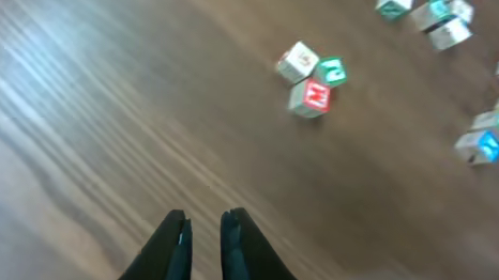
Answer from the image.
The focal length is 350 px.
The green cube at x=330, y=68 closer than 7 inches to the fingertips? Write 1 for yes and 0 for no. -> 0
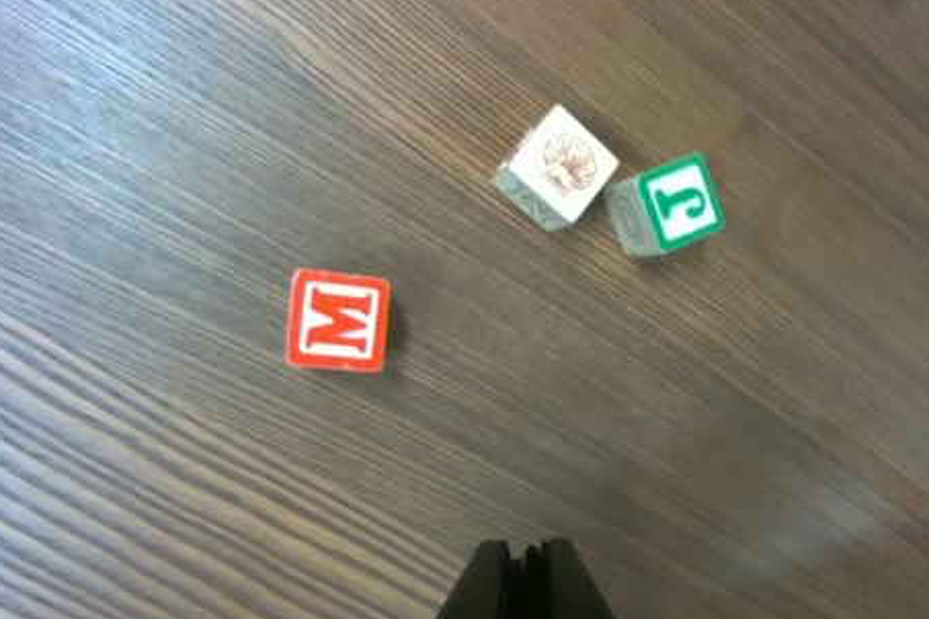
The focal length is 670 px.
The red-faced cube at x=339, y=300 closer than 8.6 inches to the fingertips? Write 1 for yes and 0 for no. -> 1
